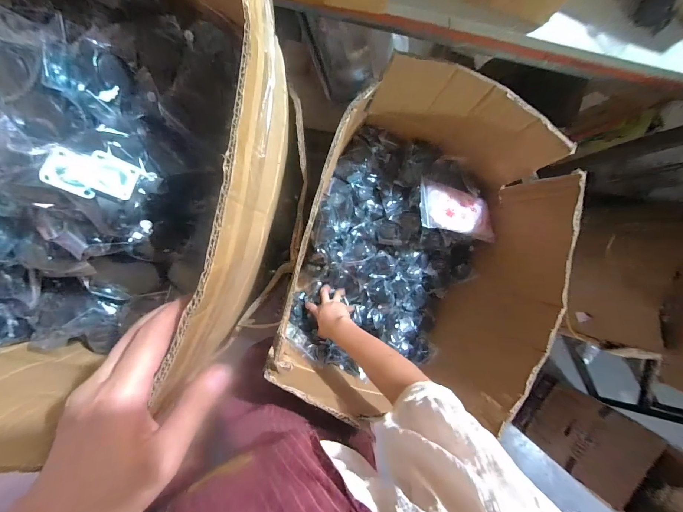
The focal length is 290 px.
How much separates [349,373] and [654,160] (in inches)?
58.55

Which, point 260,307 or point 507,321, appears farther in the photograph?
point 507,321

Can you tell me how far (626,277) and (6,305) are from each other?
1.436m

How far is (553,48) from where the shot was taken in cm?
49.3

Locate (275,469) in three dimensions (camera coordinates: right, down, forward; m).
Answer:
(-0.064, 0.206, 0.284)

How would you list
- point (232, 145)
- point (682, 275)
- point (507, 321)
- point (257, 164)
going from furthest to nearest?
point (682, 275) → point (507, 321) → point (257, 164) → point (232, 145)

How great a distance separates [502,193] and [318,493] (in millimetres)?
662

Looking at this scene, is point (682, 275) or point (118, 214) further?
point (682, 275)

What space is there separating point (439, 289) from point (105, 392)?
30.68 inches

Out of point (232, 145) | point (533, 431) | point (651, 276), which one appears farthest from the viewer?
point (533, 431)

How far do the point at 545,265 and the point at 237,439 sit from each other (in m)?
0.576

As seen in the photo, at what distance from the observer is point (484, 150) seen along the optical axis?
63.7cm

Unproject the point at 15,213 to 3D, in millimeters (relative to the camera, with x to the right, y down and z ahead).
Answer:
(-319, -42, 288)

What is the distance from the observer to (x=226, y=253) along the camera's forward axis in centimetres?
22.9

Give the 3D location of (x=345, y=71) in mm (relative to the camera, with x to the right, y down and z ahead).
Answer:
(12, -530, 845)

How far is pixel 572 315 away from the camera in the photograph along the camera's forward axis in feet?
3.885

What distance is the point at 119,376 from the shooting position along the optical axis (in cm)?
18.1

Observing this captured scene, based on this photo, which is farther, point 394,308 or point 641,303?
point 641,303

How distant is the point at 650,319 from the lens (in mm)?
887

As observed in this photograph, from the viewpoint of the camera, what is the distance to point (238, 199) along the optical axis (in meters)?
0.223

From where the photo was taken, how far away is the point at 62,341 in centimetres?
34.1

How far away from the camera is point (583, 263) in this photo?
120.5 cm

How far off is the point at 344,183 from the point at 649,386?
173.0 cm
